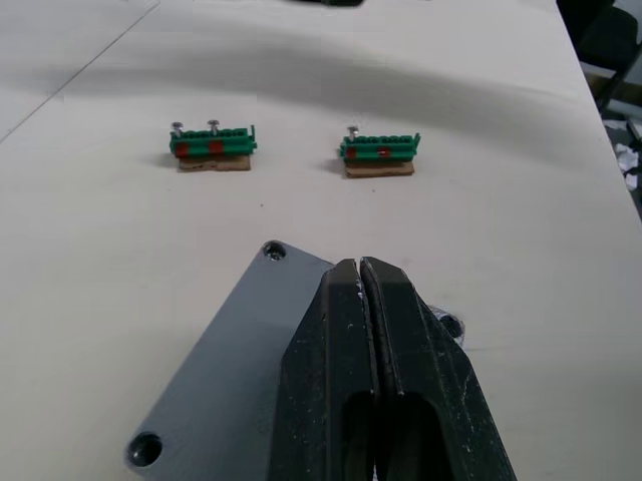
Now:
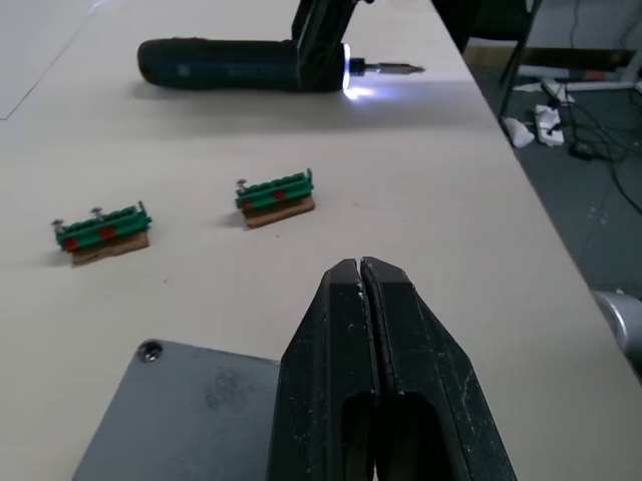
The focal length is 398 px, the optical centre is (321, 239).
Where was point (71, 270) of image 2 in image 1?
[176, 174]
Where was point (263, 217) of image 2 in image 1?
[363, 170]
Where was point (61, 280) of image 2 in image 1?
[166, 180]
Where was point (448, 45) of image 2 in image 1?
[566, 51]
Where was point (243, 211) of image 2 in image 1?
[345, 160]
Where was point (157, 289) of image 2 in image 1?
[254, 210]
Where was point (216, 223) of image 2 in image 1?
[316, 165]
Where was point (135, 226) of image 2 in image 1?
[242, 148]
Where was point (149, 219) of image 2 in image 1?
[255, 145]
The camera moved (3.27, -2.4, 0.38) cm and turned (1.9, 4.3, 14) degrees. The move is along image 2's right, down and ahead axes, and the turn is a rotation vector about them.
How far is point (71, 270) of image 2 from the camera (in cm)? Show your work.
In image 1: (176, 174)
Lens distortion: small
With the camera's turn undone = (176, 174) rotated by (-1.9, -4.3, -14) degrees = (132, 227)
Disparity in x = 132 - 71 = 61 px
Pixels from centre = 132 - 321 = -189 px
Depth = (focal length × move right - pixels from centre × move ahead) / disparity = (398 × 3.27 - (-189) × 0.38) / 61 = (1301.46 - (-71.82)) / 61 = 1373.28 / 61 = 22.5 cm
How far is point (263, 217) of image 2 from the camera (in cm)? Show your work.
In image 1: (363, 170)
Lens distortion: small
With the camera's turn undone = (363, 170) rotated by (-1.9, -4.3, -14) degrees = (317, 179)
Disparity in x = 317 - 263 = 54 px
Pixels from centre = 317 - 321 = -4 px
Depth = (focal length × move right - pixels from centre × move ahead) / disparity = (398 × 3.27 - (-4) × 0.38) / 54 = (1301.46 - (-1.52)) / 54 = 1302.98 / 54 = 24.1 cm
